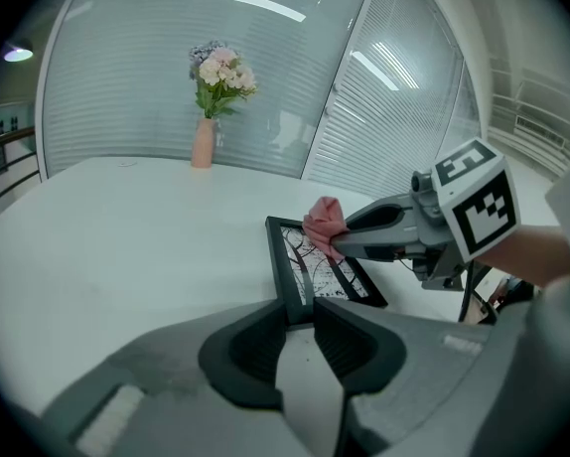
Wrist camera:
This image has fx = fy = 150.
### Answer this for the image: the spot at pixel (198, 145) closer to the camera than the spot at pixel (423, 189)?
No.

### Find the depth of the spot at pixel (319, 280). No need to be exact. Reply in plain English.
Depth: 145 millimeters.

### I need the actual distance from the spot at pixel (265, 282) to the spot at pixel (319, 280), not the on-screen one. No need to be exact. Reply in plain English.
I'd say 53 millimeters.

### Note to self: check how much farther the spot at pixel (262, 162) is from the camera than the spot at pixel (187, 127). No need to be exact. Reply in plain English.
It's 145 millimeters farther away.

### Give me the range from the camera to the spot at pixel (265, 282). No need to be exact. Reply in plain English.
The camera is 138 millimeters from the spot at pixel (265, 282).

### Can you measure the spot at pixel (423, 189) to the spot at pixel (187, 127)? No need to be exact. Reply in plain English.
Best guess: 552 millimeters.

